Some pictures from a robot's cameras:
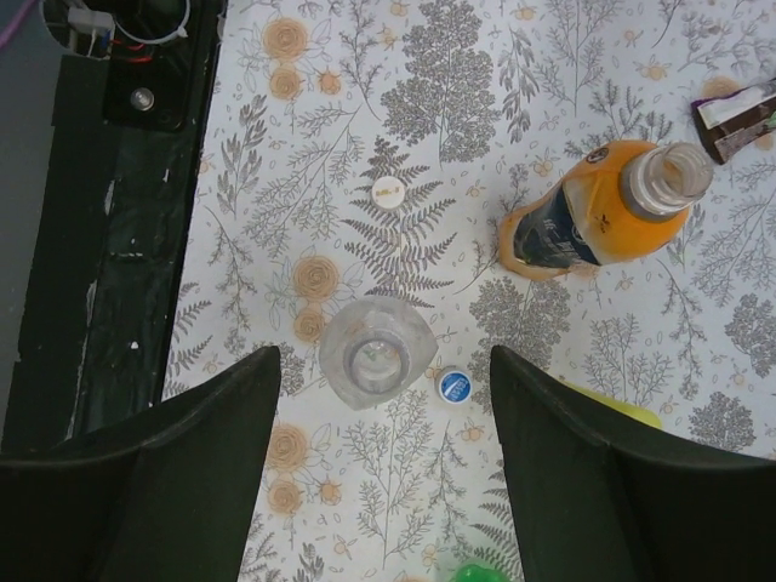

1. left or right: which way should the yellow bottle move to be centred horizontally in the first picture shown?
left
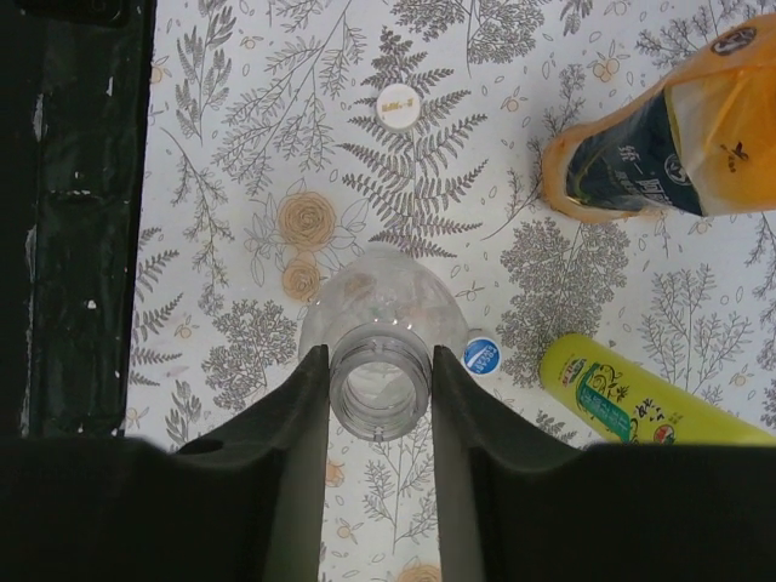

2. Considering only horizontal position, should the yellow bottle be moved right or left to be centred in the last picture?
left
